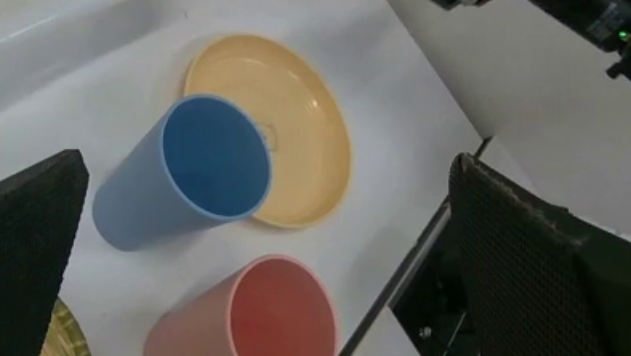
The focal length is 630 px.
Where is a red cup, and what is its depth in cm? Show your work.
Pixel: (253, 340)
Opposite edges: (152, 328), (337, 328)
Size in the image = 337 − 152 = 185 px
True size ≈ 13.1 cm
Distance = focal length × true size ÷ size in the image = 630 × 13.1 ÷ 185 = 44.6 cm
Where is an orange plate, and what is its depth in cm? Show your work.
Pixel: (250, 69)
Opposite edges: (227, 37), (326, 217)
Size in the image = √((326 − 227)² + (217 − 37)²) = 205 px
True size ≈ 20.1 cm
Distance = focal length × true size ÷ size in the image = 630 × 20.1 ÷ 205 = 61.8 cm
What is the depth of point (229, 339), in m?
0.36
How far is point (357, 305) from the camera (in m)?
0.60
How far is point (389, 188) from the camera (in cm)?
71.4
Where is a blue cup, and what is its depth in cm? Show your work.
Pixel: (197, 173)
Opposite edges: (98, 191), (262, 144)
Size in the image = √((262 − 98)² + (191 − 144)²) = 171 px
True size ≈ 12.5 cm
Distance = focal length × true size ÷ size in the image = 630 × 12.5 ÷ 171 = 46.1 cm
